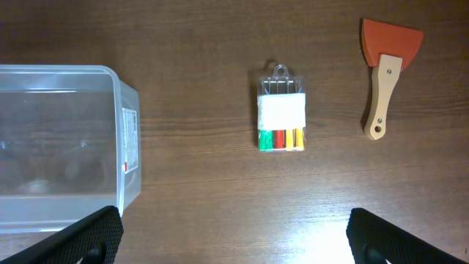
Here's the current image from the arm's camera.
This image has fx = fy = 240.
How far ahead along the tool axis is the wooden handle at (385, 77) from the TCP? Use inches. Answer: 11.5
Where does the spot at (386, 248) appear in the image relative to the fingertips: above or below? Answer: below
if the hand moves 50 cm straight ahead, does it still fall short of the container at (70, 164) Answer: nope
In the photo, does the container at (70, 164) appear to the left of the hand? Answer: yep
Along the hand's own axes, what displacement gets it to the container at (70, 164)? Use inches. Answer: left by 9.8, down by 5.0, forward by 9.2
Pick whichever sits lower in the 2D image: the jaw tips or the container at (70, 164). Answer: the jaw tips
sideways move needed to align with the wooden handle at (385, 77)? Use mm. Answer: right by 231
